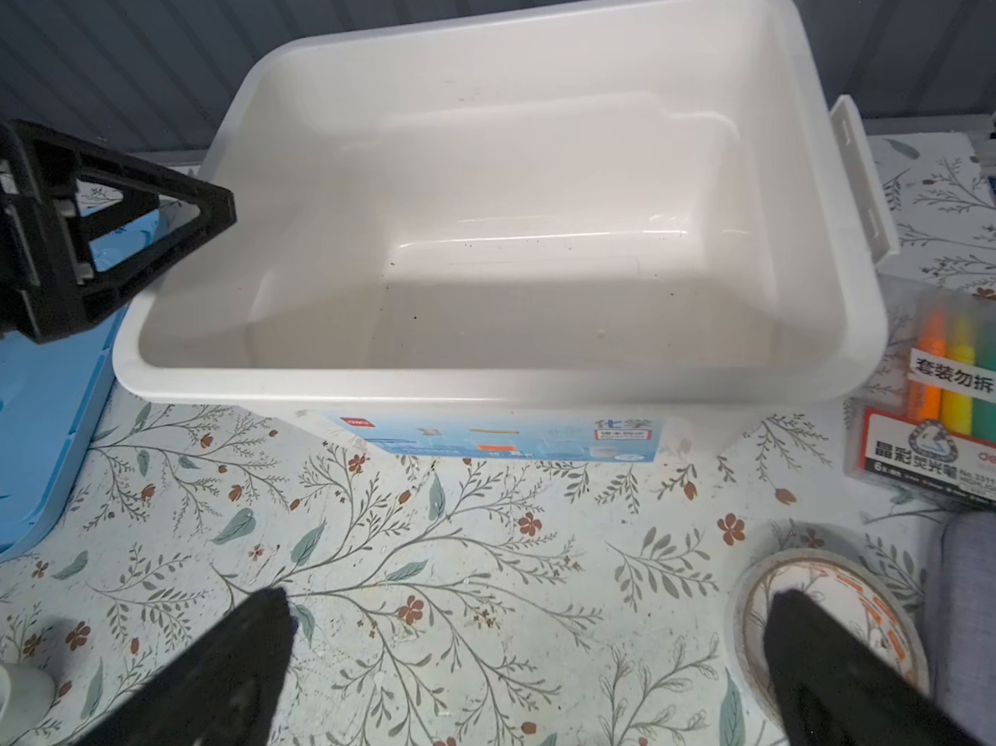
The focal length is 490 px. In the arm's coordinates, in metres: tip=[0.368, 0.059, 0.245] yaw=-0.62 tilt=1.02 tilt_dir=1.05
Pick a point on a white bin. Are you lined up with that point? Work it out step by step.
White bin: pixel (542, 252)
Going straight down, the gripper lands at: (583, 640)
Gap right in the picture ≈ -0.017 m
Gap up in the picture ≈ 0.269 m
Picture right, in the arm's axes = (cos(yaw), sin(yaw)) = (cos(-0.62), sin(-0.62)) = (0.814, -0.581)
Picture up, in the arm's axes = (-sin(yaw), cos(yaw)) = (0.581, 0.814)
Move = gap right × picture right + gap up × picture up = -0.017 × (0.814, -0.581) + 0.269 × (0.581, 0.814) = (0.142, 0.229) m
New position = tip + move = (0.368, 0.059) + (0.142, 0.229) = (0.510, 0.288) m
Length of the move = √(0.142² + 0.229²) = 0.269 m
Lined up (within 0.02 m)? 0.269 ≥ 0.02, so no
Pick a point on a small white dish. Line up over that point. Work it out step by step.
Small white dish: pixel (3, 699)
Going straight down, the gripper lands at: (583, 640)
Gap right in the picture ≈ -0.375 m
Gap up in the picture ≈ -0.029 m
Picture right, in the arm's axes = (cos(yaw), sin(yaw)) = (cos(-0.62), sin(-0.62)) = (0.814, -0.581)
Picture up, in the arm's axes = (-sin(yaw), cos(yaw)) = (0.581, 0.814)
Move = gap right × picture right + gap up × picture up = -0.375 × (0.814, -0.581) + (-0.029) × (0.581, 0.814) = (-0.322, 0.194) m
New position = tip + move = (0.368, 0.059) + (-0.322, 0.194) = (0.046, 0.253) m
Length of the move = √((-0.322)² + 0.194²) = 0.376 m
Already lined up (within 0.02 m)? 0.376 ≥ 0.02, so no
